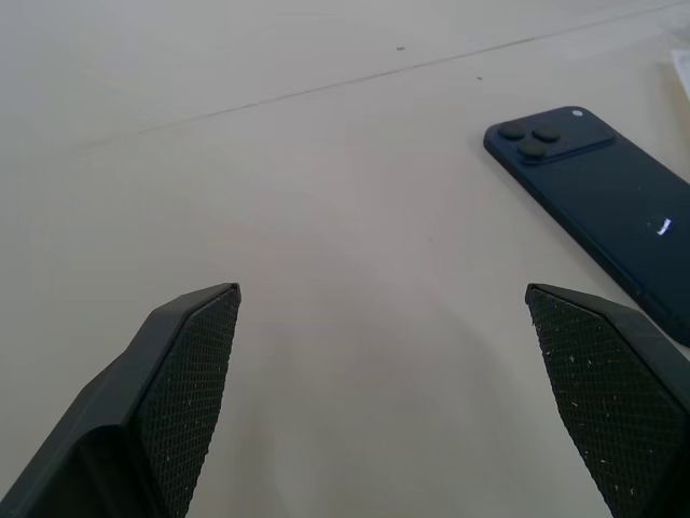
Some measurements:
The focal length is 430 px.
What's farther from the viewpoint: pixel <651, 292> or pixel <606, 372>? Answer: Pixel <651, 292>
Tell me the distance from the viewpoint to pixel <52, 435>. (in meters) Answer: ~0.057 meters
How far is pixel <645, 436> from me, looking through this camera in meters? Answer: ~0.062 meters
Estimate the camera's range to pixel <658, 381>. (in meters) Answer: ~0.060 meters
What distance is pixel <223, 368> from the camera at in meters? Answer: ~0.091 meters
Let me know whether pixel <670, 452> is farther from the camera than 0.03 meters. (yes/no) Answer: Yes
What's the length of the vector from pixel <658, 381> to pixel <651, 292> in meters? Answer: ~0.142 meters
